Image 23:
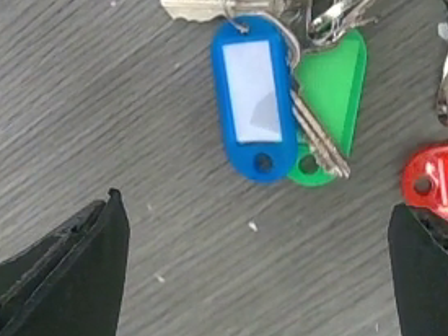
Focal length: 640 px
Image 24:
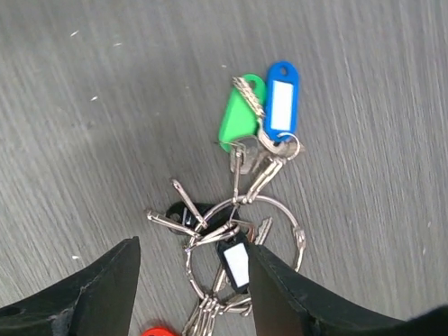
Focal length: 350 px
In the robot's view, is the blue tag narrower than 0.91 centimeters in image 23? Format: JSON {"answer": false}
